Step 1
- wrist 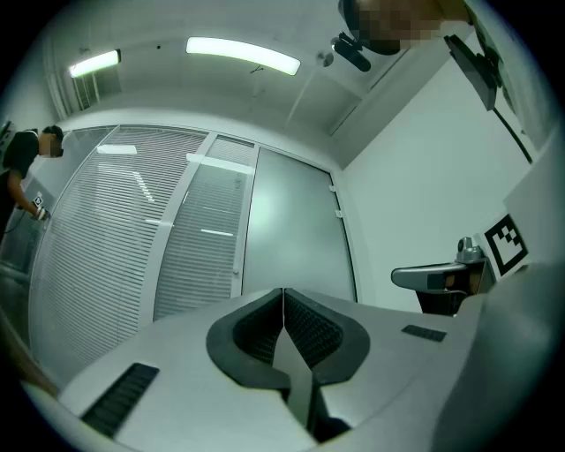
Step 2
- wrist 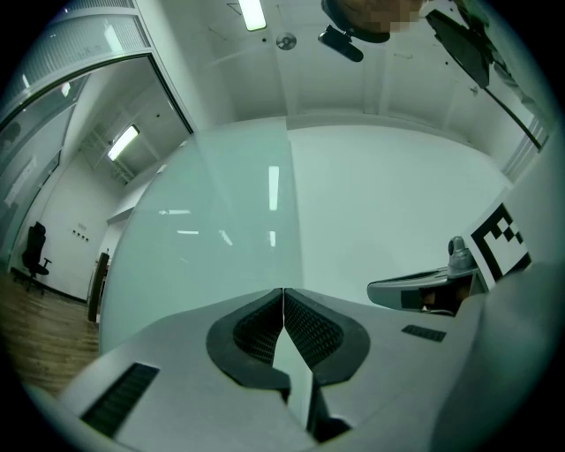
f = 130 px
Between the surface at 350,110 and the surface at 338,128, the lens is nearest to the surface at 338,128.
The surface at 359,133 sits 101.1 cm from the camera.
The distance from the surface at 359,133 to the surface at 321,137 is 40.1 cm.
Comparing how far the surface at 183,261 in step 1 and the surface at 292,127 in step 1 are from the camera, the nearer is the surface at 183,261 in step 1.
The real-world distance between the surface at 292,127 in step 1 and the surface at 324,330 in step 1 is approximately 225.6 cm.
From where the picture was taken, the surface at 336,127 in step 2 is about 111.7 cm away.
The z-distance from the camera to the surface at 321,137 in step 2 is 103.1 cm.
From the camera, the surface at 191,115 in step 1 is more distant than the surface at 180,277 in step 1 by 51.2 cm.
